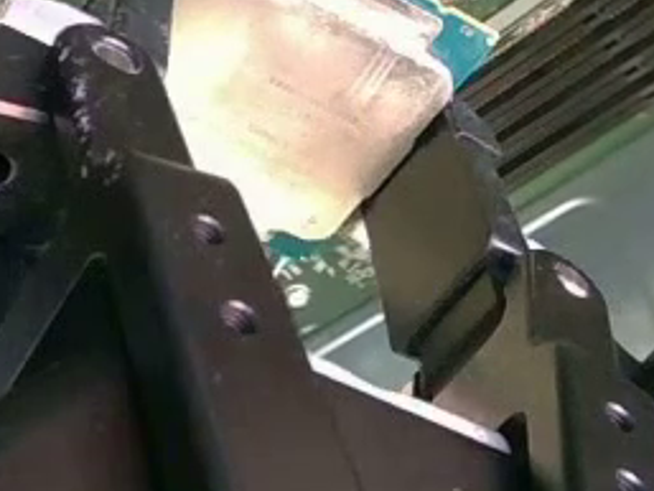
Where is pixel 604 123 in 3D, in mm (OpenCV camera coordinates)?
(73, -33, 274)

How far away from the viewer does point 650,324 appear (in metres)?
0.248

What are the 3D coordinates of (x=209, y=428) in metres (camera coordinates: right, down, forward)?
(-0.008, 0.012, 0.068)

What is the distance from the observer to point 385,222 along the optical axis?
0.497 feet

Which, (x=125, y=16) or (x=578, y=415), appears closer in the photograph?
(x=578, y=415)

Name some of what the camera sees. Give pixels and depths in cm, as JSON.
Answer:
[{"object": "cpu", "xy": [311, 52], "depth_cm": 13.8}]

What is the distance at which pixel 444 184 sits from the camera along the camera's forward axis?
14.2 cm

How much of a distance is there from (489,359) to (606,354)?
0.48 inches

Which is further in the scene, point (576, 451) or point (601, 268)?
point (601, 268)

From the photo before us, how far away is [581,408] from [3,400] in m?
0.052

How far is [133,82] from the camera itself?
4.13 inches

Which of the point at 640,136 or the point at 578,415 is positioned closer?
the point at 578,415

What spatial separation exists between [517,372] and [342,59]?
5.3cm

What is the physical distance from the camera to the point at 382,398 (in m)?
0.093

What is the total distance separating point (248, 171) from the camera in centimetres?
15.2

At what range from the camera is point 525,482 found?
9.3 centimetres

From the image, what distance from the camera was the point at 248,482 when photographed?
0.065 metres
